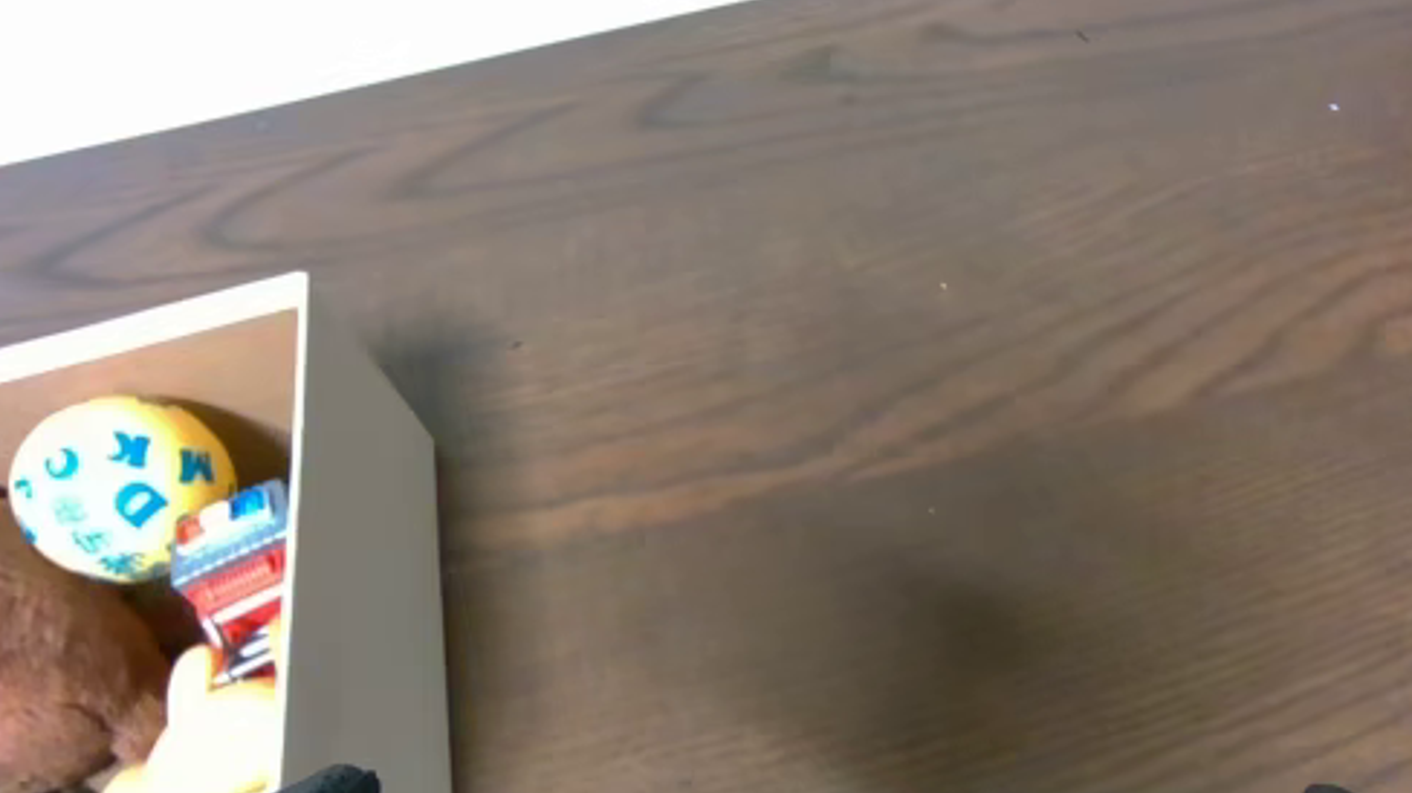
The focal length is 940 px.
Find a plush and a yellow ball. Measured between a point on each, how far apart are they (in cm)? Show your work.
Plush: pixel (36, 664), depth ≈ 28.5 cm
Yellow ball: pixel (120, 461), depth ≈ 29.9 cm
Offset across the image ≈ 6.5 cm
Depth offset = 29.9 - 28.5 = 1.4 cm
Total distance = √(offset across the image² + depth offset²) = √(6.5² + 1.4²) = 6.6 cm
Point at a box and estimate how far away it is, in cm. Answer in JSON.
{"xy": [241, 354], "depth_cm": 33.1}
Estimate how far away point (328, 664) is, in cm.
26.0
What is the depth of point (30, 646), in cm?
28.6
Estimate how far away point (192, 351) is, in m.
0.324
